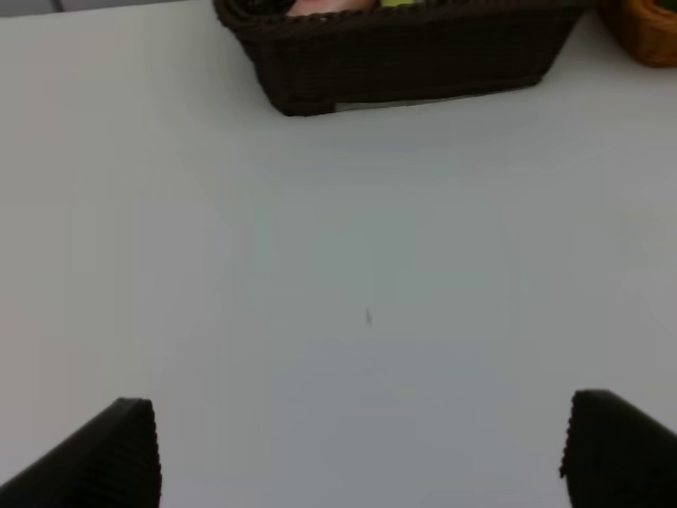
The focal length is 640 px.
the dark basket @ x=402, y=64 vertical offset from gripper line, tool frame: Up 1.9 cm
the dark basket depth: 49.5 cm
sideways offset of the dark basket from fingertips: Right 4.4 cm
